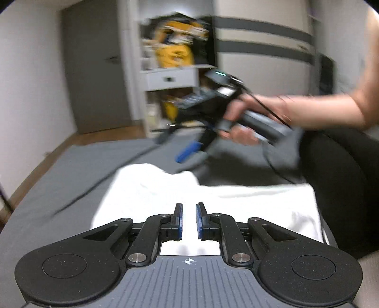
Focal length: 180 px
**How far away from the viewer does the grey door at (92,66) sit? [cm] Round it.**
About 170 cm

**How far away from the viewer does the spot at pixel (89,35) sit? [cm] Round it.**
About 147 cm

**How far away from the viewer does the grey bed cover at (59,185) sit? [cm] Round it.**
About 43 cm

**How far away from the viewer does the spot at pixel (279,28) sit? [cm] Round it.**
About 128 cm

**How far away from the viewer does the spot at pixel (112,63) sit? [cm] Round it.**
About 173 cm

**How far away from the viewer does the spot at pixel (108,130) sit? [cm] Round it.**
About 216 cm

